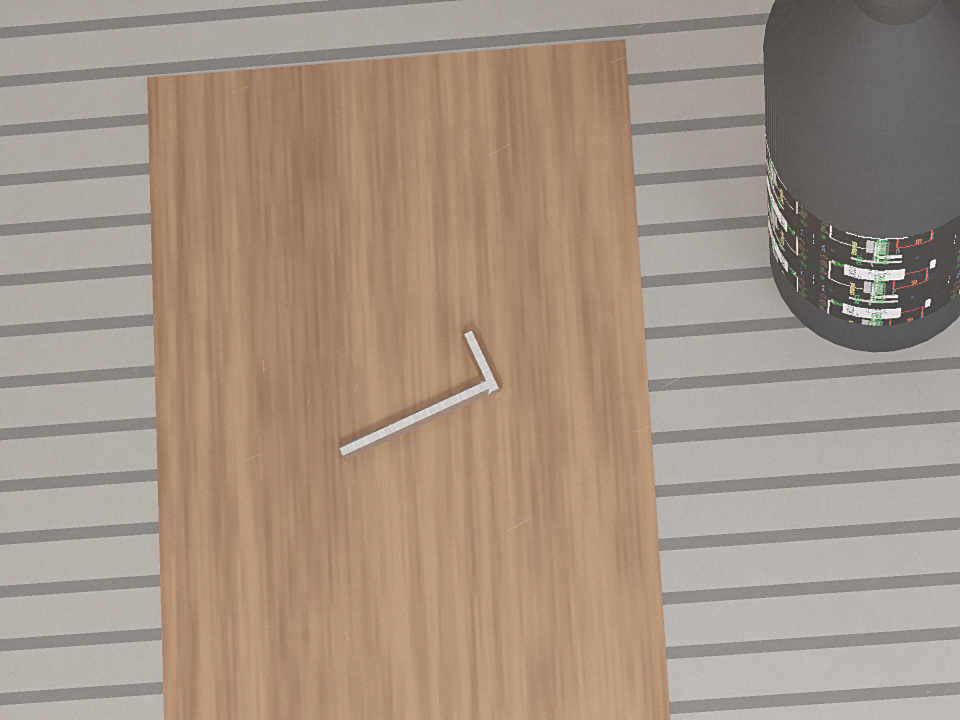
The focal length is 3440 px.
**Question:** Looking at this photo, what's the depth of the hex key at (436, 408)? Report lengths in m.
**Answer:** 1.40

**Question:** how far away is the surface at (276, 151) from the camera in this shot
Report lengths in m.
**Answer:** 1.44

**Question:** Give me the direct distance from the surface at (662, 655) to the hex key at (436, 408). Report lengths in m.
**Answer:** 0.14

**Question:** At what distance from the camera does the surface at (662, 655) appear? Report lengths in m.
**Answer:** 1.37

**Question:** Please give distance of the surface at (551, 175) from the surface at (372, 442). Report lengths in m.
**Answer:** 0.14

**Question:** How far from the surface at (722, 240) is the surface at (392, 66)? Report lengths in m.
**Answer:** 0.16

